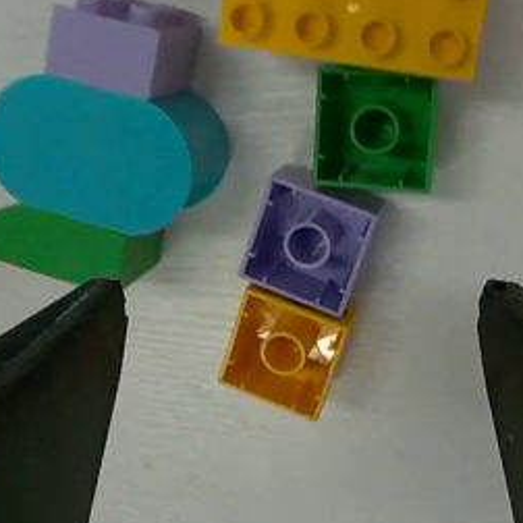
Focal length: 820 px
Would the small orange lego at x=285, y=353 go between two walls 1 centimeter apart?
no
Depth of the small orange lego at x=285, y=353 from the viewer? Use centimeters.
23.9 centimeters
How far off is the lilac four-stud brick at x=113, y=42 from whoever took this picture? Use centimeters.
21.8 centimeters
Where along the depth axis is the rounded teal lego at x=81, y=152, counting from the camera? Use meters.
0.225 meters
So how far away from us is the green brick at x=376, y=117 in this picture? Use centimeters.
21.9 centimeters
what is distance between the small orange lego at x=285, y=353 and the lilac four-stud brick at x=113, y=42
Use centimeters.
10.0 centimeters
